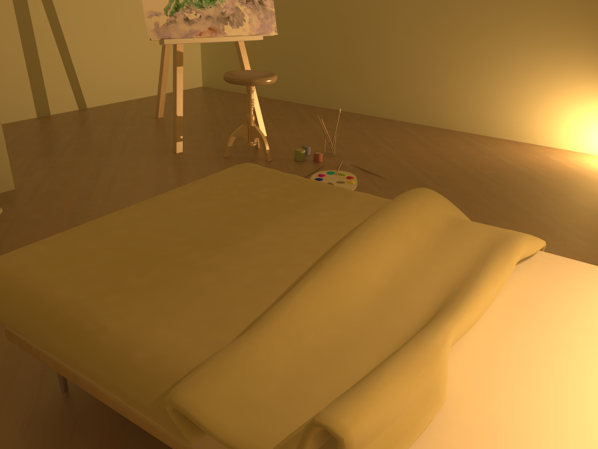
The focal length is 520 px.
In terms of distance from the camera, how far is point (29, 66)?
418 centimetres

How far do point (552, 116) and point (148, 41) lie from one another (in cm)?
373

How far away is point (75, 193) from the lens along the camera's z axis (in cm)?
286

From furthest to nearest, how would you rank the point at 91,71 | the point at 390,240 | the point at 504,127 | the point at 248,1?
the point at 91,71, the point at 504,127, the point at 248,1, the point at 390,240

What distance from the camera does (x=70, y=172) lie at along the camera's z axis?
10.4 ft

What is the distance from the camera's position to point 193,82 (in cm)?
574

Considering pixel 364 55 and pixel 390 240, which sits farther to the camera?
pixel 364 55

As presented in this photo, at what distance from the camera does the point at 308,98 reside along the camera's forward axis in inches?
203

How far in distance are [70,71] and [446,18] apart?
3198 millimetres

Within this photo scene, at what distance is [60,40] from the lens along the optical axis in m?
4.34

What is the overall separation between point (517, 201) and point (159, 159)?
225 centimetres

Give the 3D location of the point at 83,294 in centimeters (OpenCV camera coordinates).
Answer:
(-50, 16, 120)

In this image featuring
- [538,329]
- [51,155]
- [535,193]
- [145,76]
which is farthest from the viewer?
[145,76]

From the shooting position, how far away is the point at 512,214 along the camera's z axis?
9.20 ft

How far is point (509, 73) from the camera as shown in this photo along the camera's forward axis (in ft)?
13.3

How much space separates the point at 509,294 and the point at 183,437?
0.88 m

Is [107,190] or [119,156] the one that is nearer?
[107,190]

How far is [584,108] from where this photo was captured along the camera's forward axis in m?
3.85

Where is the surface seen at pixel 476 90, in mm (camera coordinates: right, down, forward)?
(1453, -1095, 4231)

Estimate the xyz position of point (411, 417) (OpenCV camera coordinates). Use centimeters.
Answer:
(19, 33, 87)

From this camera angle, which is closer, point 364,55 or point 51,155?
point 51,155

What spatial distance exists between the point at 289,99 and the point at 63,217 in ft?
10.3

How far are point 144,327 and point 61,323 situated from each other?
0.20m
